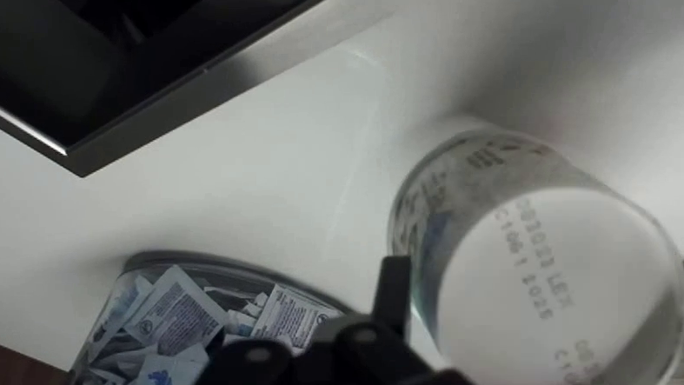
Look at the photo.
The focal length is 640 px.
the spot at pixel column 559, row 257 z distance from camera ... 13.4 cm
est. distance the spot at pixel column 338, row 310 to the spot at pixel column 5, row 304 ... 42.5 cm
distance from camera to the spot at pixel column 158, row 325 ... 42.1 cm
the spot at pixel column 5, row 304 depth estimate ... 69.8 cm
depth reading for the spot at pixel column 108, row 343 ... 43.2 cm
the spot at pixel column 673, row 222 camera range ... 26.7 cm
